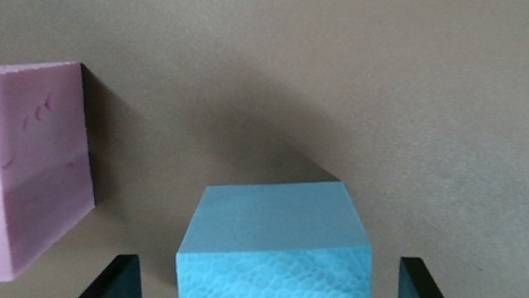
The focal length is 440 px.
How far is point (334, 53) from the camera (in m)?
0.18
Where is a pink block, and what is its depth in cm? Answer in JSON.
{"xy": [10, 170], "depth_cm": 13.1}
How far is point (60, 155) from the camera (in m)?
0.16
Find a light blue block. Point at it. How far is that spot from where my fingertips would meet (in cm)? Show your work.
Where the fingertips would meet: pixel (269, 281), depth ≈ 16.4 cm
Light blue block: pixel (274, 257), depth ≈ 13.2 cm
Forward = object depth − fingertip depth = 13.2 − 16.4 = -3.2 cm
Right of the fingertips ≈ 0.4 cm
Down from the fingertips ≈ -2.0 cm
Total distance = √(forward² + right² + down²) = √((-3.2)² + 0.4² + (-2.0)²) = 3.8 cm
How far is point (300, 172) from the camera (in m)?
0.19
